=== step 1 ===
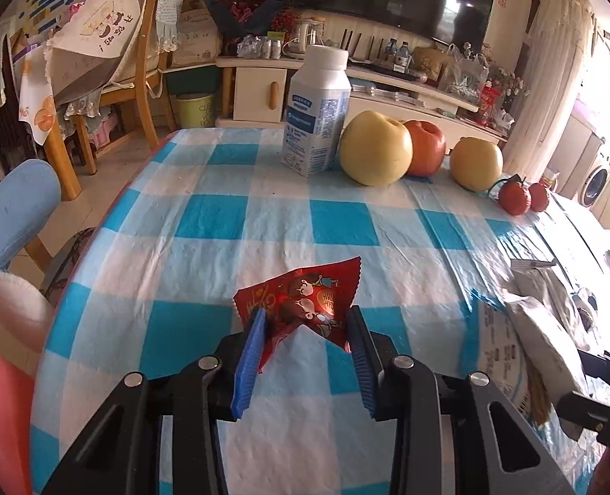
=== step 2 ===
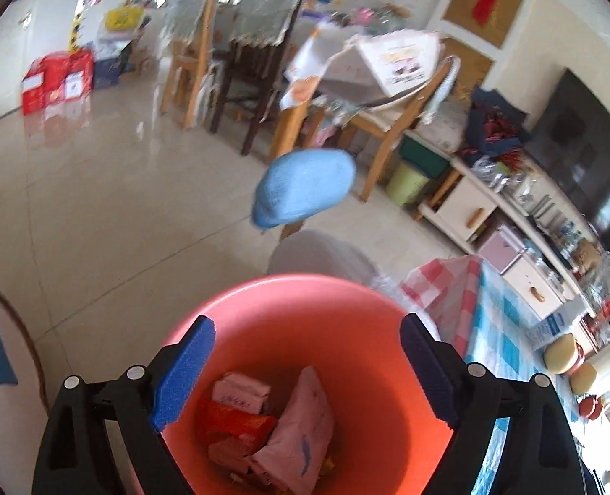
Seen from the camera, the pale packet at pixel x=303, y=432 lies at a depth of 8.1 in.
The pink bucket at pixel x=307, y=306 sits 7.7 in from the camera.
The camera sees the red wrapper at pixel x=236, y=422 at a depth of 8.0 in.
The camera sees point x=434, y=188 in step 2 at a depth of 52.7 in.
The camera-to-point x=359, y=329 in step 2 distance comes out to 8.1 in.
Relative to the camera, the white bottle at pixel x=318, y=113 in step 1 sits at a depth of 8.4 in.
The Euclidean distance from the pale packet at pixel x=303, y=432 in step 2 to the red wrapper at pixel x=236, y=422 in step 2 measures 2.6 in.
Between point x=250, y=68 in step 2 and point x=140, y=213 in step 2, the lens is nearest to point x=140, y=213 in step 2.
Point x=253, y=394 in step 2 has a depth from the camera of 9.0 in.
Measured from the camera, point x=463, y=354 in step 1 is 5.7 in away.
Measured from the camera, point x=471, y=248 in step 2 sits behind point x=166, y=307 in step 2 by 23.3 in.
